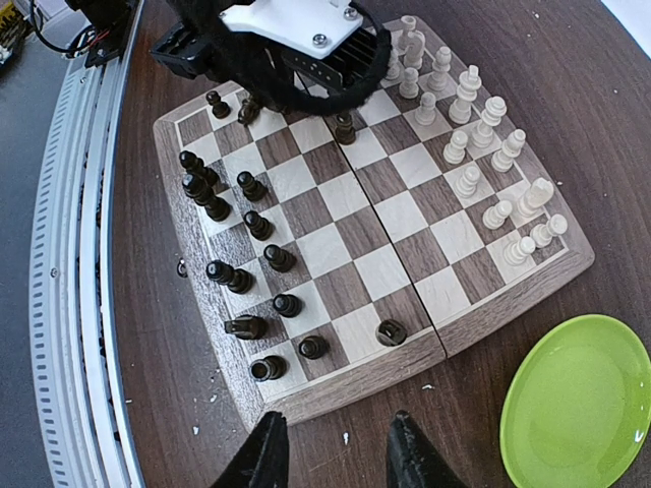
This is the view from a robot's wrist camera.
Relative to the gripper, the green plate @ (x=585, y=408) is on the right.
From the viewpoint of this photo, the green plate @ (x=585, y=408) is 19.7 centimetres away.
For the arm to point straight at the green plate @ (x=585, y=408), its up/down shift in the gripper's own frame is 11.2 centimetres down.
